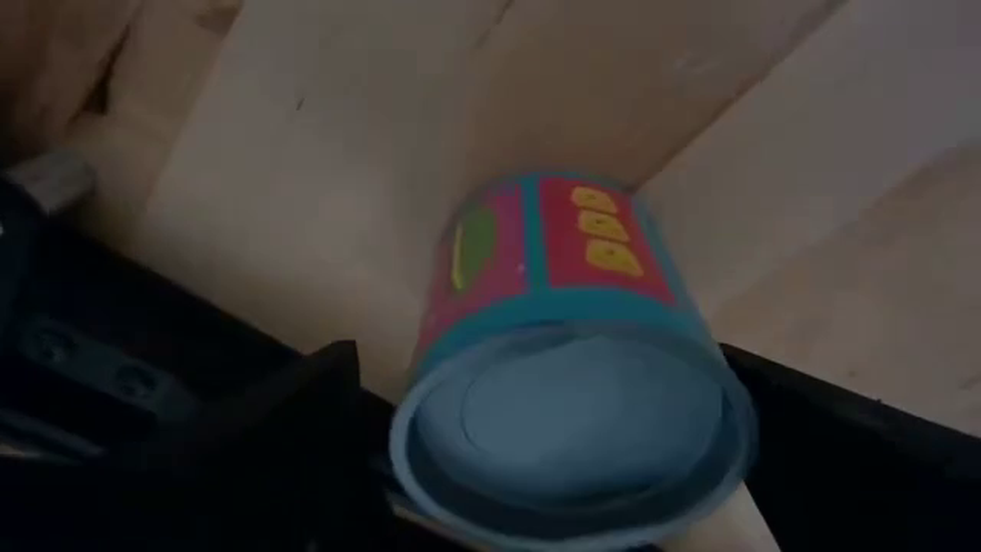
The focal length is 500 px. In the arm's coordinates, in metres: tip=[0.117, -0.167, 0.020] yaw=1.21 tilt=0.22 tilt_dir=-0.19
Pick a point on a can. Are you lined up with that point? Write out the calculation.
Can: pixel (566, 361)
Going straight down, the gripper lands at: (539, 367)
Offset right in the picture ≈ 0.003 m
Offset up in the picture ≈ 0.016 m
Picture right, in the arm's axes = (cos(yaw), sin(yaw)) = (cos(1.21), sin(1.21)) = (0.353, 0.936)
Picture up, in the arm's axes = (-sin(yaw), cos(yaw)) = (-0.936, 0.353)
Move = offset right × picture right + offset up × picture up = 0.003 × (0.353, 0.936) + 0.016 × (-0.936, 0.353) = (-0.014, 0.008) m
New position = tip + move = (0.117, -0.167) + (-0.014, 0.008) = (0.103, -0.159) m
Length of the move = √((-0.014)² + 0.008²) = 0.016 m
Lined up (within 0.02 m)? 0.016 < 0.02, so yes
